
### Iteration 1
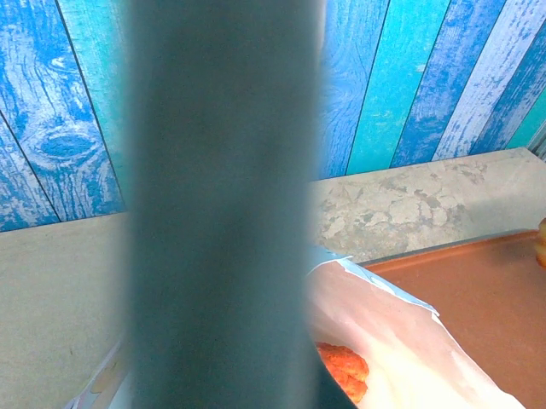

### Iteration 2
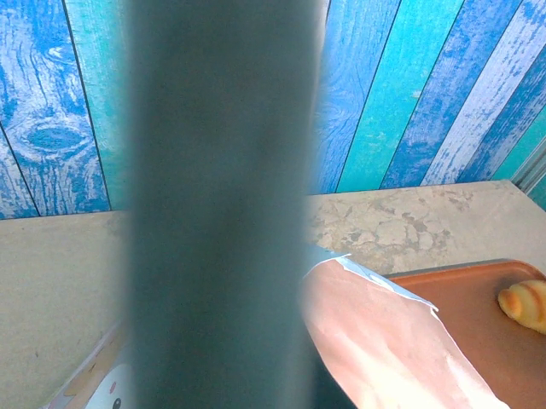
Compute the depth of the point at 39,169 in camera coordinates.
The depth is 43.1 cm.

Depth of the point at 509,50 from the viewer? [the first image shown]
It's roughly 52.8 cm from the lens.

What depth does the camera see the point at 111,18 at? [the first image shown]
It's roughly 34.7 cm from the lens.

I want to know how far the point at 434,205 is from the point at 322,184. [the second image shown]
Approximately 21.3 cm.

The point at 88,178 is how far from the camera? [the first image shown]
About 46.4 cm from the camera.

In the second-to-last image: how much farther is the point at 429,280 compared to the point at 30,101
Around 6.7 cm, I think.

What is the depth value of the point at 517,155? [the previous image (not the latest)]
Approximately 67.0 cm.

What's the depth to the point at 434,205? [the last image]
It's about 61.1 cm away.

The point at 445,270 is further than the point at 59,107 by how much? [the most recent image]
Close to 9.5 cm.

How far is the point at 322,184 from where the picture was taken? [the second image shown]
Depth: 59.5 cm.

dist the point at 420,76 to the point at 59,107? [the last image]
About 49.1 cm, straight-line.

